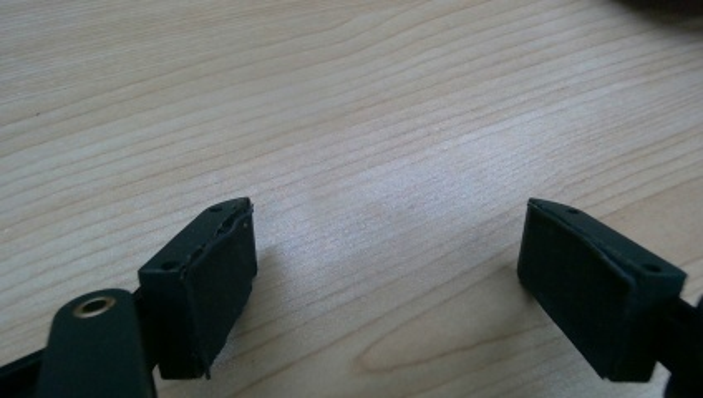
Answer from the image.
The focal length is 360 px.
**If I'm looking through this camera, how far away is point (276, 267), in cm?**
Roughly 10.6 cm from the viewpoint.

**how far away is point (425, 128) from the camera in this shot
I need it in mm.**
I'd estimate 130 mm.

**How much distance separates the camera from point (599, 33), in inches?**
About 6.1 in from the camera.

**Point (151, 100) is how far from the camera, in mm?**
Estimated at 138 mm.

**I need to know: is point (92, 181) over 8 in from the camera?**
no

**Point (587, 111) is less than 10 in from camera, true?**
yes

